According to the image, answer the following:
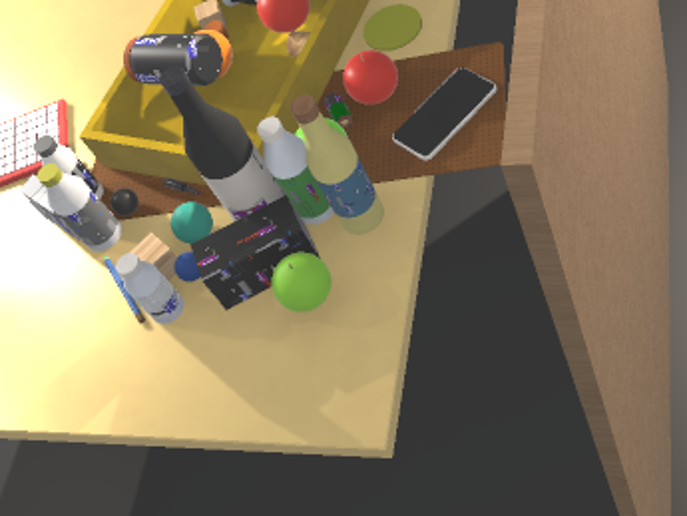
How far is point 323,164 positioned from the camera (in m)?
1.23

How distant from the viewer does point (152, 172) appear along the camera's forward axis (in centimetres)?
151.5

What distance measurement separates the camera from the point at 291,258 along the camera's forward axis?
1.28 m

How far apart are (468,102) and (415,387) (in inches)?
28.77

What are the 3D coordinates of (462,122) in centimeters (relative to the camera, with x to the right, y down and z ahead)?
(16.0, -18.2, 138.2)

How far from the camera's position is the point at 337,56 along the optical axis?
59.93 inches

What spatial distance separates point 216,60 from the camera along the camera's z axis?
147.6 cm

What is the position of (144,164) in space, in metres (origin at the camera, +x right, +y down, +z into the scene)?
(-0.289, -0.137, 1.501)

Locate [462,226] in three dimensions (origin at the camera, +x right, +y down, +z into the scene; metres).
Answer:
(0.244, -0.067, 2.124)

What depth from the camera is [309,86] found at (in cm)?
146.8

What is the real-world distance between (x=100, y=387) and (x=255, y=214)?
0.982 ft

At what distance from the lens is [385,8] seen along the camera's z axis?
61.12 inches

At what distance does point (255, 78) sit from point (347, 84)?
0.20m

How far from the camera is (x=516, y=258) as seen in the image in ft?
6.71

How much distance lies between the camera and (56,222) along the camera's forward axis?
4.914 ft
